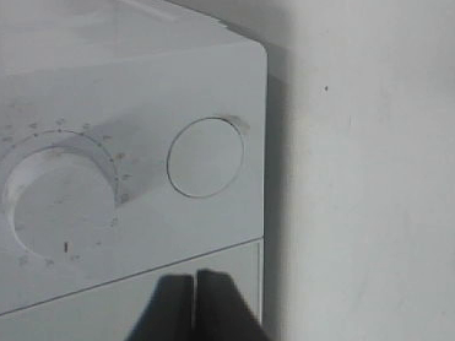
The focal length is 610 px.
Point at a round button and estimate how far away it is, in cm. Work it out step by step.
Pixel: (206, 153)
Edges: (175, 187), (234, 128)
Size in pixels = √((234 - 175)² + (187 - 128)²) = 83 px
Real size ≈ 3.4 cm
Depth = focal length · real size / size in pixels = 610 · 3.4 / 83 = 25.0 cm
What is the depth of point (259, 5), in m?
0.280
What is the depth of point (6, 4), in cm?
33.7
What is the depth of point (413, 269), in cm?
21.9
